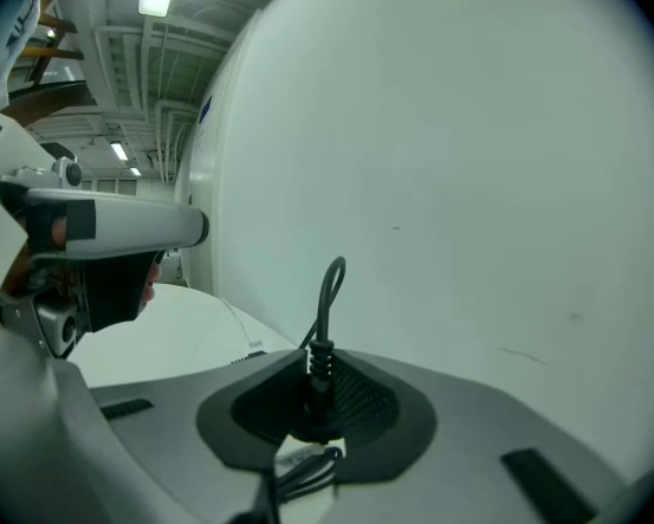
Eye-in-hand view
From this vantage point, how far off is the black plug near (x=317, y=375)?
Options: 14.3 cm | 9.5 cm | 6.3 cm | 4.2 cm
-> 9.5 cm
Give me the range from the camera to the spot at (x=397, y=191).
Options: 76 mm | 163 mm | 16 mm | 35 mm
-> 163 mm
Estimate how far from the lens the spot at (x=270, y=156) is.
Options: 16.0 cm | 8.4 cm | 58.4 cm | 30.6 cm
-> 30.6 cm
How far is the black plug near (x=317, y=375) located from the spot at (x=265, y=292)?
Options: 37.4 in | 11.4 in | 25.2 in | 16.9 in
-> 11.4 in
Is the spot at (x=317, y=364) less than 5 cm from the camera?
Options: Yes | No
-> No
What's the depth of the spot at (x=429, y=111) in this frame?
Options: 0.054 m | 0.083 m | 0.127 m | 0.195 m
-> 0.127 m
